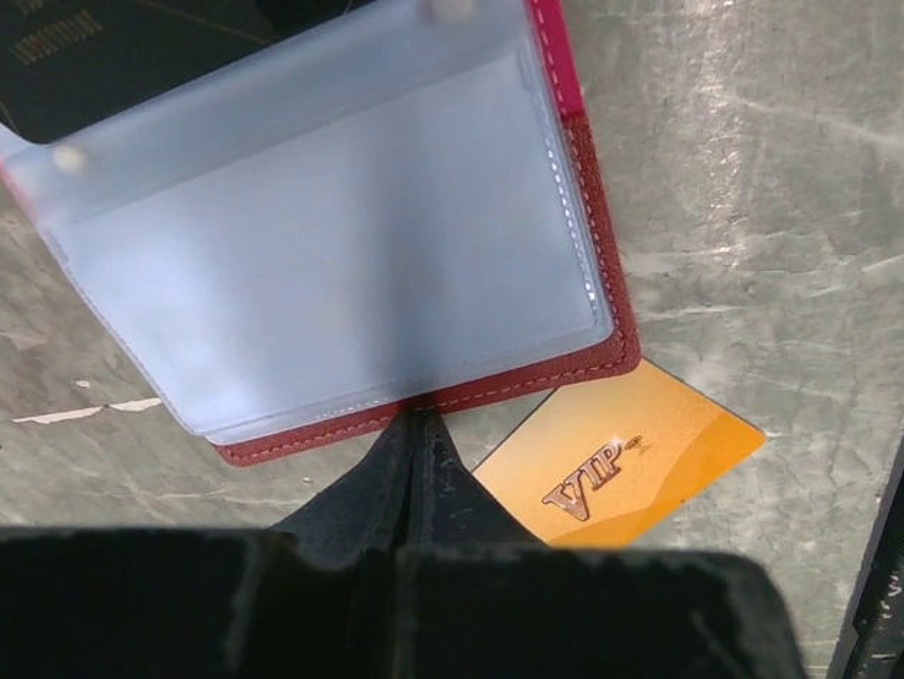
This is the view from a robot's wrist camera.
[request] From the wrist camera's view, toward which side should the small red card holder at column 612, row 358 be moved to get in line with the gripper?
[reply] left
[request] Need to move the gripper toward the orange-gold card — which way sideways should it go?
[reply] right
